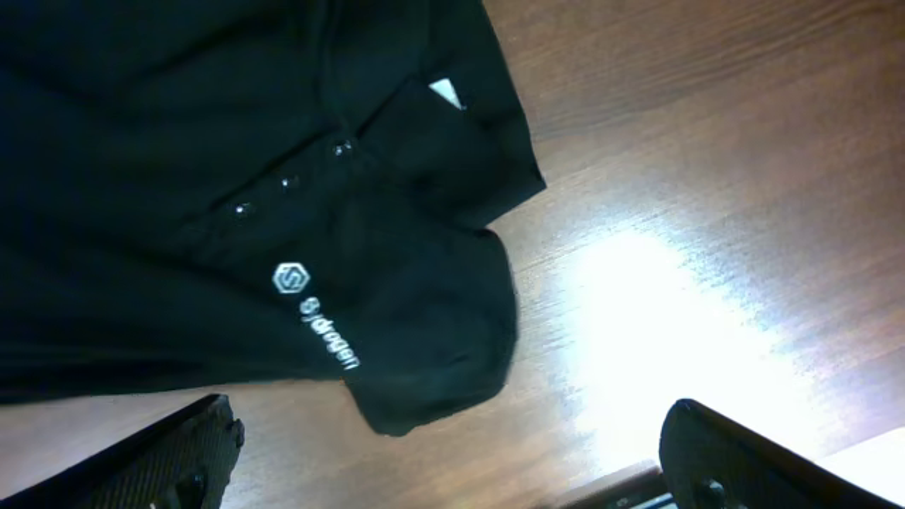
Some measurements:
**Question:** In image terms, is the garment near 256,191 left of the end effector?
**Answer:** Yes

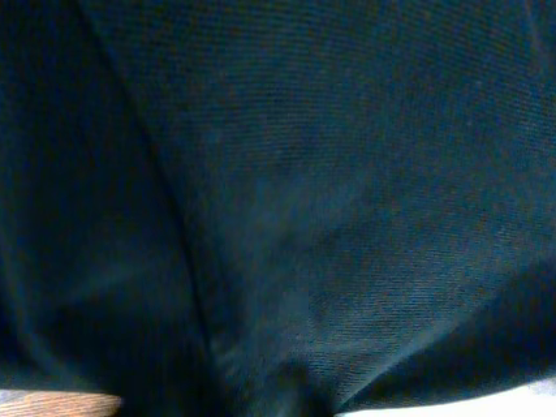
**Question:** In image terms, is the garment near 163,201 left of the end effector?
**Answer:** Yes

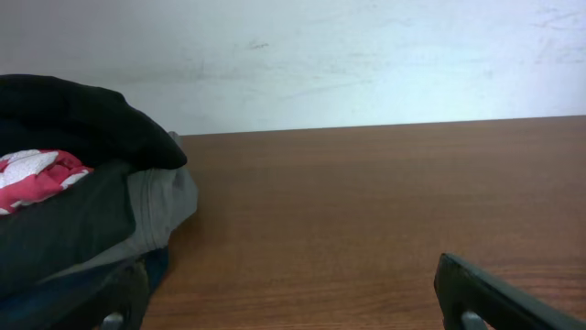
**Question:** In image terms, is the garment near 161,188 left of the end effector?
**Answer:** Yes

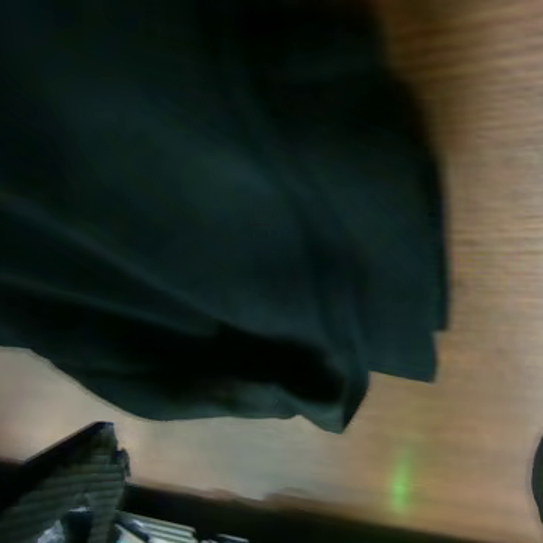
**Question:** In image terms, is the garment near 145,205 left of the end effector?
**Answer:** Yes

